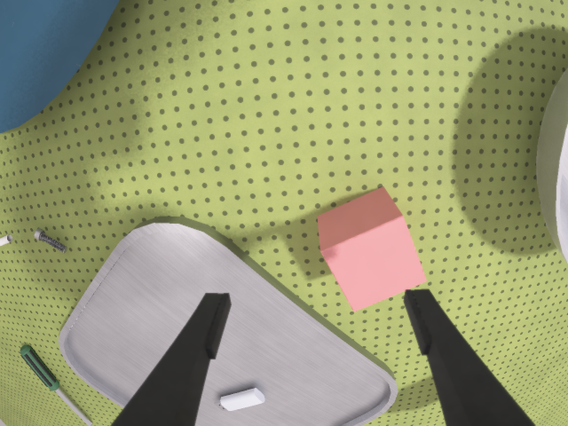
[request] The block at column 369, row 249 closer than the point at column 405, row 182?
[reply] yes
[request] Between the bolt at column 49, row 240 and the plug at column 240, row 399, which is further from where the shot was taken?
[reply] Probably the plug.
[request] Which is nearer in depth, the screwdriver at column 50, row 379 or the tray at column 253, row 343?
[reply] The tray, I think.
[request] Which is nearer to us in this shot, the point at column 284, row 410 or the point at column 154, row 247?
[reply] The point at column 154, row 247, I think.
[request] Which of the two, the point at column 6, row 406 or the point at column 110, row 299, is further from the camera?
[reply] I'd go with the point at column 6, row 406.
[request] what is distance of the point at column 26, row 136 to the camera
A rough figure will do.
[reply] Its depth is about 200 millimetres.
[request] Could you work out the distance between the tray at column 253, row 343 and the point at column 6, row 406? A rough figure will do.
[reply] Straight line: 560 millimetres.
